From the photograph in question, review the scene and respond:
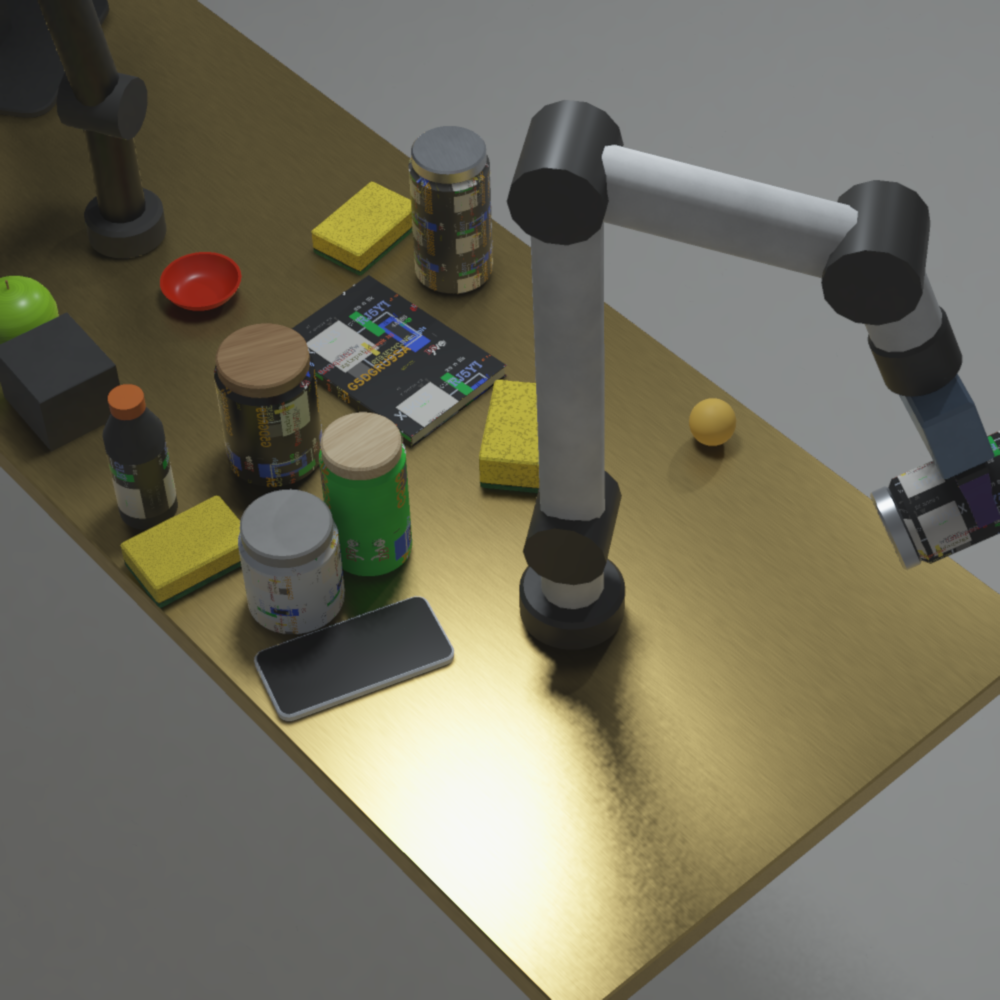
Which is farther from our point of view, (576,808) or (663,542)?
(663,542)

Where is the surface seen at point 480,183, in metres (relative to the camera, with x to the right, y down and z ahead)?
(-0.018, -0.295, 2.042)

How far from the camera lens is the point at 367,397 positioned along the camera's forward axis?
2.02 meters

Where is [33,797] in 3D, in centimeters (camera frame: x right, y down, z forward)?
(-61.0, 38.9, 286.3)

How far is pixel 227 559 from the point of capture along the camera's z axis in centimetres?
188.9

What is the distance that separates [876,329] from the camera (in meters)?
1.53

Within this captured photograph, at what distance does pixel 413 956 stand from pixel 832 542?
1.02 m

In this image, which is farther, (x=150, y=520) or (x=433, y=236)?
(x=433, y=236)

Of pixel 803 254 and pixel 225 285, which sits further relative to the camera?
pixel 225 285

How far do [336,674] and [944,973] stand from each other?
116.9 cm

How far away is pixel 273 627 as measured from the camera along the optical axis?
184.6cm

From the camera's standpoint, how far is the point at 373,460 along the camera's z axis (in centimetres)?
179.9

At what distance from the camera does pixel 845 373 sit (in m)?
3.36

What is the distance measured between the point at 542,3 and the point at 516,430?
222.7 cm

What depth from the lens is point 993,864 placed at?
108.93 inches

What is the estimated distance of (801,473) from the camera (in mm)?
1968

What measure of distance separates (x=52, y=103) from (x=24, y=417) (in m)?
0.47
